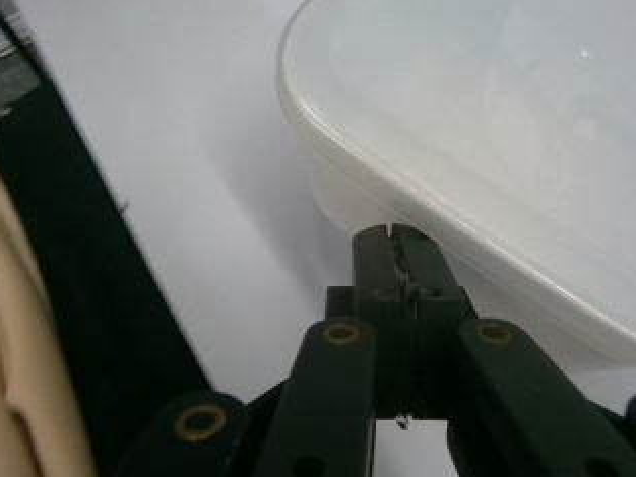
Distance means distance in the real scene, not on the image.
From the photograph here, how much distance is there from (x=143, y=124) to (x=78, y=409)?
5.77 inches

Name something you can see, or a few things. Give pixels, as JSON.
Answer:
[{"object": "container", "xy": [576, 147]}]

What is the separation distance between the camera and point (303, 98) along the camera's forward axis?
0.414 ft

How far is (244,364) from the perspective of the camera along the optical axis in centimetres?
15.6

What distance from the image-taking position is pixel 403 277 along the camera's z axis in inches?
3.47

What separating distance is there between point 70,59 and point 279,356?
6.34 inches

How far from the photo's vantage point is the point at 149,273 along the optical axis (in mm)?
171

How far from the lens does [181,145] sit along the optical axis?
0.184m

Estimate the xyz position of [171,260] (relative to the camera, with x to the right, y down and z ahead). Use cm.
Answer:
(-5.4, 0.8, 17.0)

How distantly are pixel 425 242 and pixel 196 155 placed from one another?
0.115m

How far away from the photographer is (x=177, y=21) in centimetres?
20.4

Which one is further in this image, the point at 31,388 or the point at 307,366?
the point at 31,388

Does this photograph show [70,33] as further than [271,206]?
Yes

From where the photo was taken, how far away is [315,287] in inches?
6.34

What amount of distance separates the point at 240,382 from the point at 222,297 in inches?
1.22

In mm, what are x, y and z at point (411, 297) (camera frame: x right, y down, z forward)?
(18, 11, 81)

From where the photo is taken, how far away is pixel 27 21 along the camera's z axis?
8.36 inches

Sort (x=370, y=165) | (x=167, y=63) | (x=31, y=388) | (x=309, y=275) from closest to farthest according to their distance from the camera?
(x=370, y=165)
(x=309, y=275)
(x=167, y=63)
(x=31, y=388)
